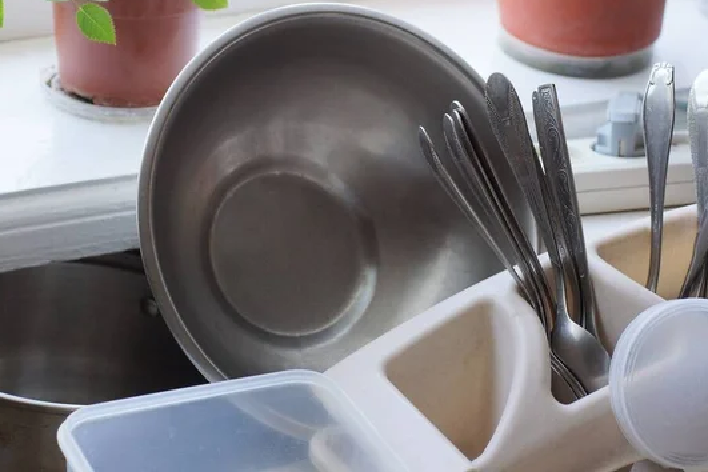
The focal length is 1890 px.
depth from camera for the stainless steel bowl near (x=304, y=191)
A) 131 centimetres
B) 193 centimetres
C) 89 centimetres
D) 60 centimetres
A
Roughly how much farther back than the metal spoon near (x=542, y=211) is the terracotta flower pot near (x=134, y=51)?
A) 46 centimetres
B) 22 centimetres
B
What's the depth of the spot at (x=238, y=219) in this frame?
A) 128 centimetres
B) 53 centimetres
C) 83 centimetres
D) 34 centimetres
A
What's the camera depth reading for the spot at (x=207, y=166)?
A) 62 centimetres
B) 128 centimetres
B
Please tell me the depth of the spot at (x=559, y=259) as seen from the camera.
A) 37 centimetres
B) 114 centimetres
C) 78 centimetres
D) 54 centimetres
B
